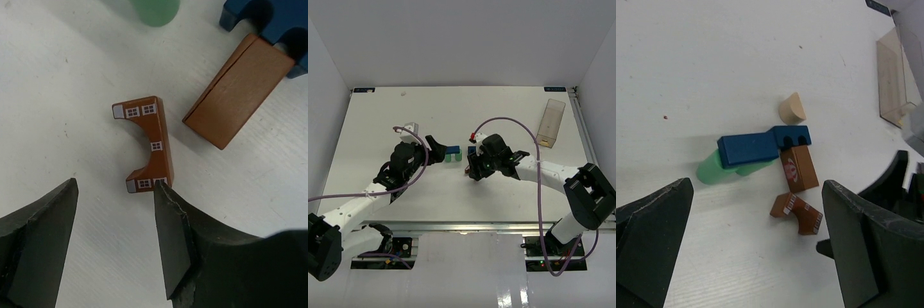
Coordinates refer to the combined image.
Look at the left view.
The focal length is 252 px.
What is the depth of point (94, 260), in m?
0.22
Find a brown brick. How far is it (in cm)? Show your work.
Location: (238, 92)
Edge pixels: (217, 74), (258, 106)
Size in the image = √((258 - 217)² + (106 - 74)²) = 52 px
Physical size ≈ 2.9 cm
Distance from the camera = focal length × physical size / size in the image = 252 × 2.9 / 52 = 14.1 cm
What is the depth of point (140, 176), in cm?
16.3
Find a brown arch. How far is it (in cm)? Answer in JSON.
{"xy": [160, 133], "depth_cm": 15.5}
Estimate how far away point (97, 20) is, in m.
0.18
